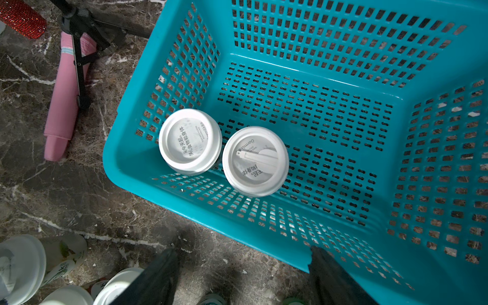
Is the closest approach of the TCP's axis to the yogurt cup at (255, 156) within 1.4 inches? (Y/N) Y
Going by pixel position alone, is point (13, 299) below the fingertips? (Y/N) Y
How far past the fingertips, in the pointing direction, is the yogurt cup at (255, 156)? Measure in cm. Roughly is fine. roughly 10 centimetres
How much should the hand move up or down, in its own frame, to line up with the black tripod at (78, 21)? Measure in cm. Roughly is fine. 14 centimetres up
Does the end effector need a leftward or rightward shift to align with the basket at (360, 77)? right
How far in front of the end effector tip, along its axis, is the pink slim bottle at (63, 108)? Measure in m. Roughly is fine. roughly 0.22 metres
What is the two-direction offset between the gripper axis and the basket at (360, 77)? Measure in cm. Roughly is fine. 17 centimetres right, 7 centimetres up
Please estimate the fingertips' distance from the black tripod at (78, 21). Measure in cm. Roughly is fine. roughly 37 centimetres
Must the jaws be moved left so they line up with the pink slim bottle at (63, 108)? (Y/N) Y
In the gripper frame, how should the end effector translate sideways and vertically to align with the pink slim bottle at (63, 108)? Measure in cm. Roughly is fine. 30 centimetres left, 3 centimetres up
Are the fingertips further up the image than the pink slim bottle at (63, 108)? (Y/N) N
